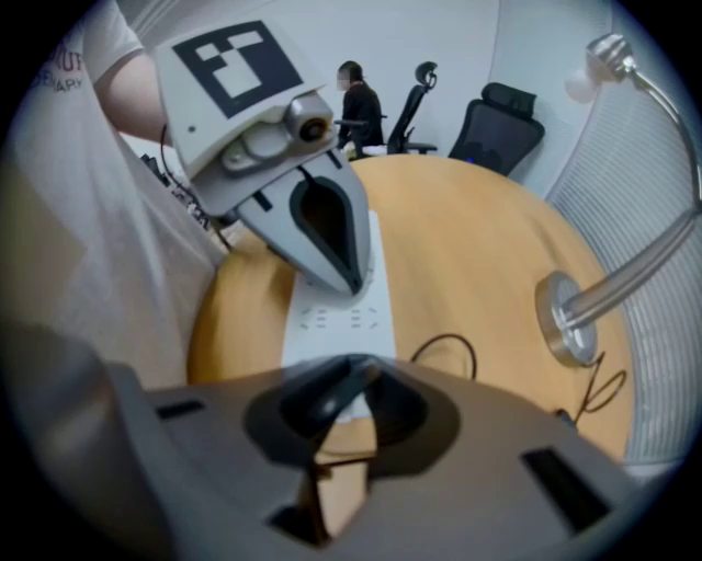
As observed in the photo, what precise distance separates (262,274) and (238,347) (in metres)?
0.095

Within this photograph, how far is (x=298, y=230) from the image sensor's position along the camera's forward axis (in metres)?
0.100

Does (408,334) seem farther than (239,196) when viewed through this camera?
Yes

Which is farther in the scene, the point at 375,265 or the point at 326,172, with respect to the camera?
the point at 375,265

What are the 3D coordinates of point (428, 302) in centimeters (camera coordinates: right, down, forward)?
(8.2, 3.0, 17.2)

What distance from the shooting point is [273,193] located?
8.7 centimetres

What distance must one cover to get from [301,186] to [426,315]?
164 millimetres

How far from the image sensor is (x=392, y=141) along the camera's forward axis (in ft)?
3.342

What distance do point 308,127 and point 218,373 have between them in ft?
0.768

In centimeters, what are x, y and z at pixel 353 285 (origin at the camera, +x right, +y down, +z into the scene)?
(0.0, 0.8, 13.0)

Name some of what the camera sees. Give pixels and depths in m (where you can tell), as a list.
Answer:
- strip (339,323): 0.136 m
- person (358,104)

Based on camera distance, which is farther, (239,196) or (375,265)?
(375,265)

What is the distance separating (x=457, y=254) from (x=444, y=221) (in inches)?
2.82

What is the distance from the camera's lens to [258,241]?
9.23 inches

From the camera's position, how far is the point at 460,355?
14.0 cm

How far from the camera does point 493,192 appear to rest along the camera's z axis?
1.075 feet

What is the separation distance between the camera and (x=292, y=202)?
9.5cm

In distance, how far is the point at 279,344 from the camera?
6.06 inches
